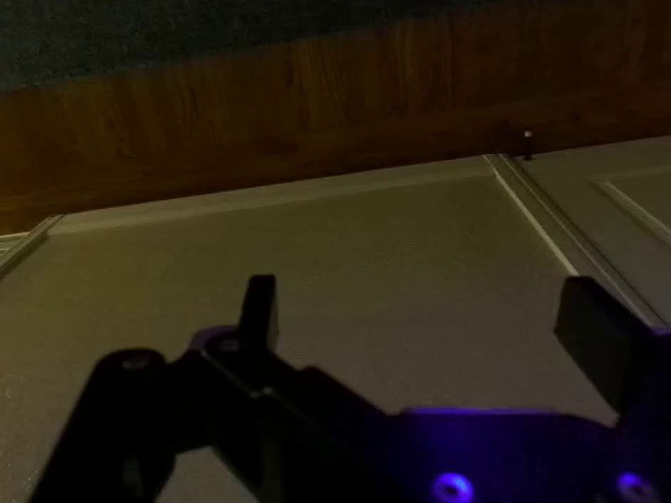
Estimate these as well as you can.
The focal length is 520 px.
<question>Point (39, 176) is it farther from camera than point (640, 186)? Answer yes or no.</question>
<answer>yes</answer>
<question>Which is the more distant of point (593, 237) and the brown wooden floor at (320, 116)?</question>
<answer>the brown wooden floor at (320, 116)</answer>
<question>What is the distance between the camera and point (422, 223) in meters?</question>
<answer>It's about 1.11m away.</answer>
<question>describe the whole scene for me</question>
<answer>It's a dimly lit indoor scene with a plain beige surface edged by light trim filling the middle. Beyond it runs a brown wood-grain band, with a dark grey, carpet-like area at the top left. The black gripper sits in the foreground with blue-purple light on it.</answer>
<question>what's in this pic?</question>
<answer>A dim view past a black gripper toward a pale panel-like surface with trim, a brown wood strip and a dark textured area at the top.</answer>
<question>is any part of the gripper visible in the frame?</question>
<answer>Yes, its dark fingers and body show along the bottom.</answer>
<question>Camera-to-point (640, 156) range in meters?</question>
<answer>It's about 1.23m away.</answer>
